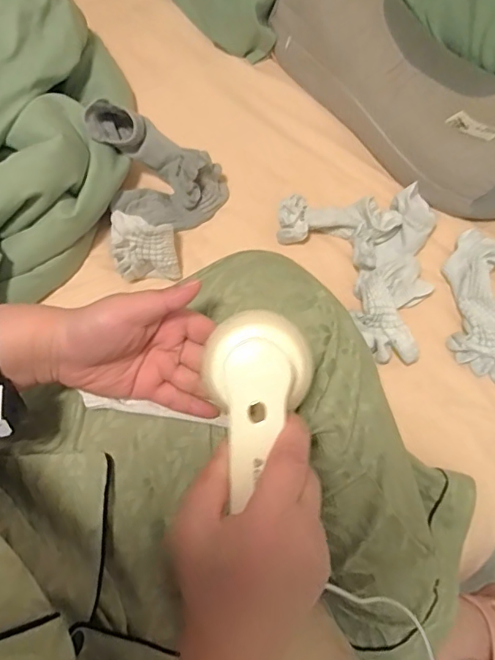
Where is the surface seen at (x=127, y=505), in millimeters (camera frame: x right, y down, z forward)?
(-92, 134, 379)

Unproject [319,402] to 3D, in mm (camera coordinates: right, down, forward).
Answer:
(61, 60, 409)

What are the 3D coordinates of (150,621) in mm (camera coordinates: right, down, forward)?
(-70, 209, 362)

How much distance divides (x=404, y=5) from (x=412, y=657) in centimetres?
81.5

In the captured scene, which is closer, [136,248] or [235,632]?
[235,632]

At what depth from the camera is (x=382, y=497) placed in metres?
0.42

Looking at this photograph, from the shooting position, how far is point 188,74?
771 mm

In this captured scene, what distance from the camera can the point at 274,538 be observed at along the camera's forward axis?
0.26m

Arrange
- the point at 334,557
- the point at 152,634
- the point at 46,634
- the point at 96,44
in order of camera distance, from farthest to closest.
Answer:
the point at 96,44, the point at 334,557, the point at 152,634, the point at 46,634

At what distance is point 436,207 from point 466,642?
48.6 centimetres

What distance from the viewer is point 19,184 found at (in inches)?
21.00

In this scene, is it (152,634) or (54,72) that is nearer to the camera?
(152,634)

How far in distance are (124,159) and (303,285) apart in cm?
36.2

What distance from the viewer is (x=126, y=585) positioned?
1.203 feet

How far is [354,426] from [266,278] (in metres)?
0.14

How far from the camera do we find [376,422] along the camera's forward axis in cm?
42.0

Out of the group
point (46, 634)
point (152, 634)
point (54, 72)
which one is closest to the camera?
point (46, 634)

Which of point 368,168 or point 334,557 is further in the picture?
point 368,168

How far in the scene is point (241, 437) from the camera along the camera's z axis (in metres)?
0.30

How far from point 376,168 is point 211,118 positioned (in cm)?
27.1

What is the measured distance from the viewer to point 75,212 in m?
0.57

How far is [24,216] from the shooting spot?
0.56 m

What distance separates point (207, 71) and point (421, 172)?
394 millimetres
